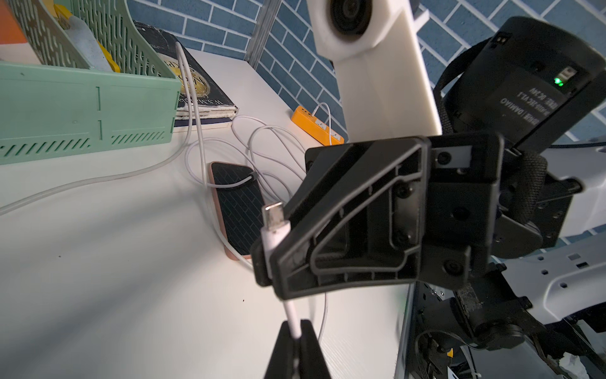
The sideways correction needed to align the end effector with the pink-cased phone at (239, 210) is 3.0 inches left.
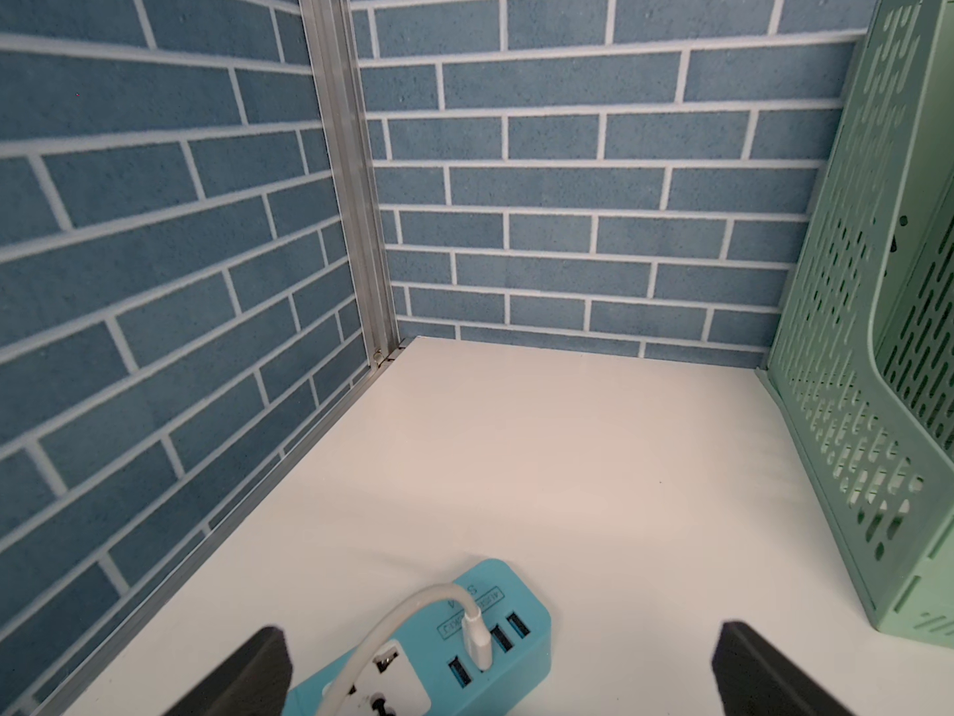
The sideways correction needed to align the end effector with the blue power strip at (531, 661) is 0.5 inches right.
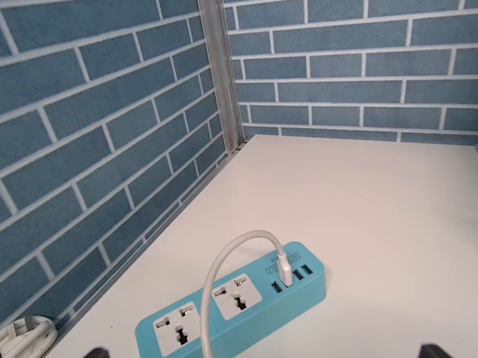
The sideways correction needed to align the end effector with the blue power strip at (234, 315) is 0.9 inches left.
